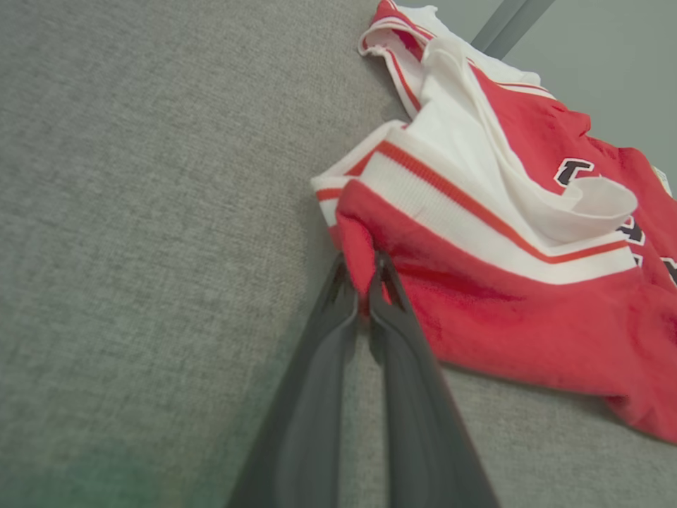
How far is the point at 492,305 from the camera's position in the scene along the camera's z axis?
122mm

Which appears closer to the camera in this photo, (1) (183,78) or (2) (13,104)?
(2) (13,104)

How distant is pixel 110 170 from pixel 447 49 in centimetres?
14.5

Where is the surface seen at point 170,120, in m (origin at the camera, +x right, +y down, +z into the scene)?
(-0.053, -0.042, 0.108)

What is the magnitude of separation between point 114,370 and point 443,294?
3.71 inches

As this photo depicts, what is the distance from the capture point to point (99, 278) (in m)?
0.082

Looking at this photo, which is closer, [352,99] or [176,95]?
[176,95]

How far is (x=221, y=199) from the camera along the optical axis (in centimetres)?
10.4

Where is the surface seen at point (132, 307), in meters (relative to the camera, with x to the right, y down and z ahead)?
(-0.049, 0.013, 0.083)

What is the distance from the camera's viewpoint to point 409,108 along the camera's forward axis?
16.5 cm

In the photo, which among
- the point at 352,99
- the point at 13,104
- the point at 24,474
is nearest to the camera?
the point at 24,474

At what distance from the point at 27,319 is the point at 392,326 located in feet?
0.258

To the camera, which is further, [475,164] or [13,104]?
[475,164]

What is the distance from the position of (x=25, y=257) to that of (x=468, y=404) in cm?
12.8

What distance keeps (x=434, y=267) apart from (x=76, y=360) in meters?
0.098

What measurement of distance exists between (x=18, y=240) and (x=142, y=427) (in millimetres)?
51

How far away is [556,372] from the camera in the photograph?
0.393 feet

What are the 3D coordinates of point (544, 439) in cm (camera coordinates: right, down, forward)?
(7.3, 6.6, 11.9)

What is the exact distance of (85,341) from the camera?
0.076 meters

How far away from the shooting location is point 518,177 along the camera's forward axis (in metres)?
0.136

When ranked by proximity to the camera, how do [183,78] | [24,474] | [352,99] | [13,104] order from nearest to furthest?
[24,474]
[13,104]
[183,78]
[352,99]

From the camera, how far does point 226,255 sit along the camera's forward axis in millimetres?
98

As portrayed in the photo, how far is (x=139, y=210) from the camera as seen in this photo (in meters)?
0.093
